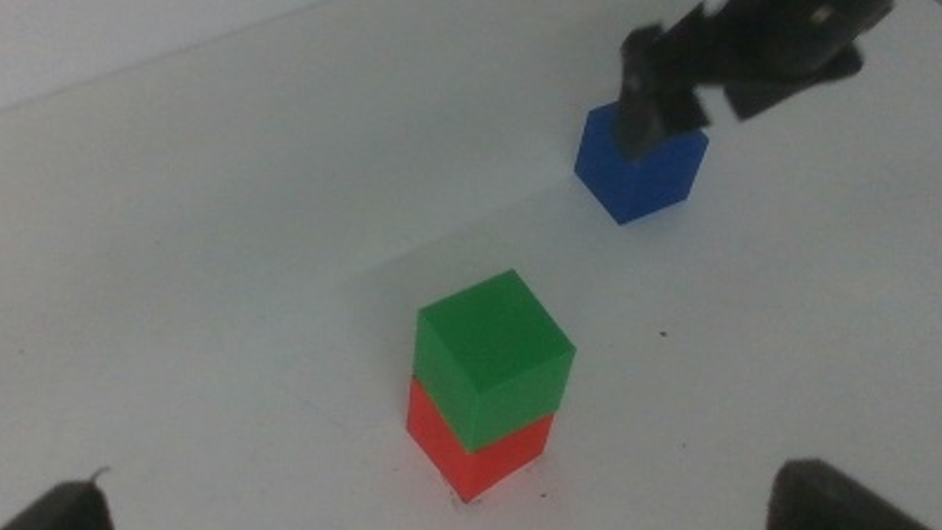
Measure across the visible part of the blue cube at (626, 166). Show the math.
Actual span ≈ 6.8 cm
Edges: (581, 152), (691, 186)
Span in pixels = sqrt((691 - 581)^2 + (186 - 152)^2) = 115 px
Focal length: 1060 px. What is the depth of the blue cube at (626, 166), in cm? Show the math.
Depth = focal length * actual span / span in pixels = 1060 * 6.8 / 115 = 62.7 cm
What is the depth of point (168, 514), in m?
0.510
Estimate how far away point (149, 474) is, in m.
0.523
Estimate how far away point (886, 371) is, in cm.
57.7
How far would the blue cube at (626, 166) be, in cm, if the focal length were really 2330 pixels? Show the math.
Depth = focal length * actual span / span in pixels = 2330 * 6.8 / 115 = 137.8 cm
